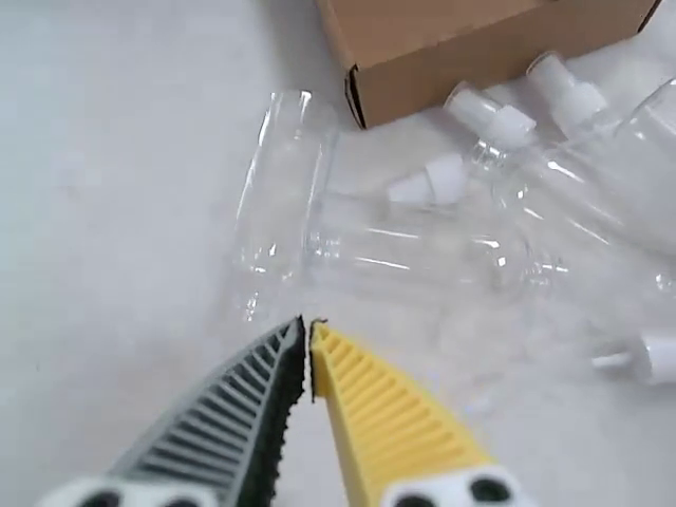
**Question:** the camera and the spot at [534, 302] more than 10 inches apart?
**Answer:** no

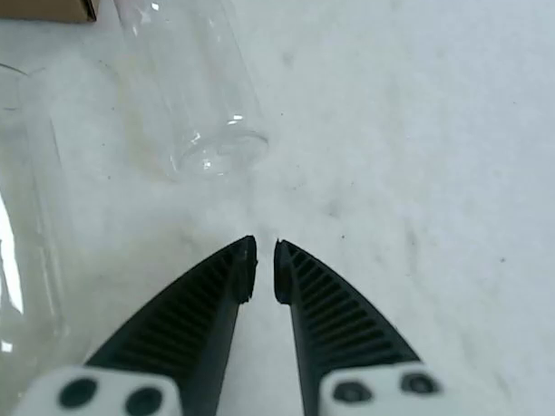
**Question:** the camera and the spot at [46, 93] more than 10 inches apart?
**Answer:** no

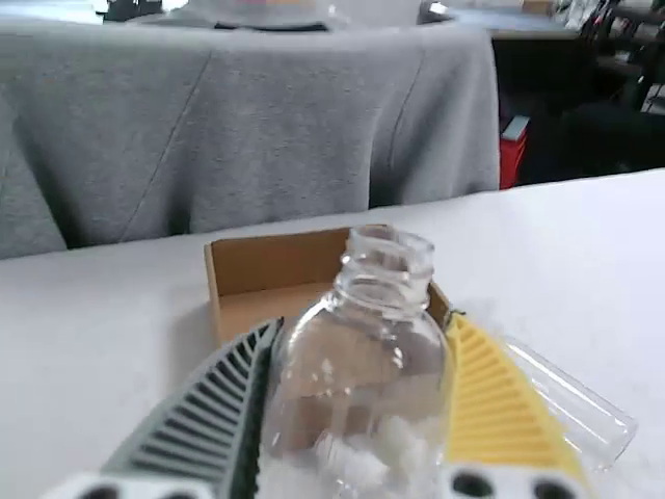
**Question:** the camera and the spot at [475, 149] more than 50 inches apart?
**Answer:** no

